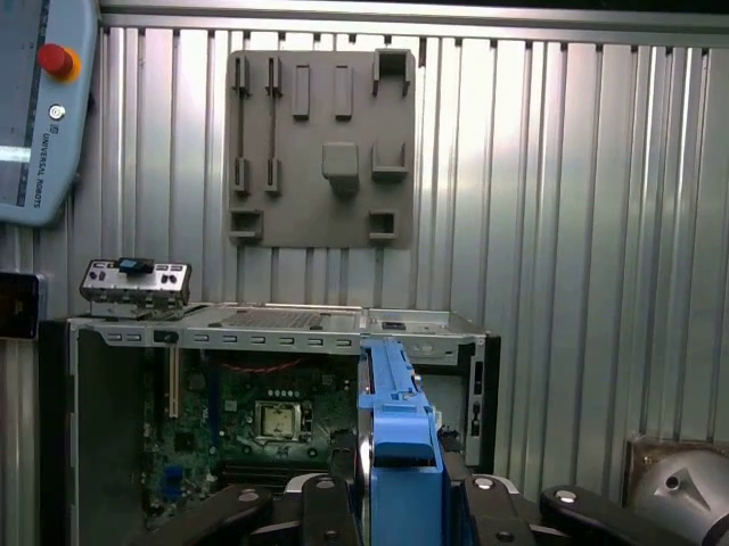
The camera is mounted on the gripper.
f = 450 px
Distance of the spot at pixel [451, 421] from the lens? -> About 0.364 m.
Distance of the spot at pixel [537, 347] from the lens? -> About 0.520 m.
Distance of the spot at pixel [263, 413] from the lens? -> About 0.504 m.
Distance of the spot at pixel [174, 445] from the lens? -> About 0.509 m.
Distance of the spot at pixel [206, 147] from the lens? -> About 0.511 m.
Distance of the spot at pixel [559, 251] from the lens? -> About 0.515 m.
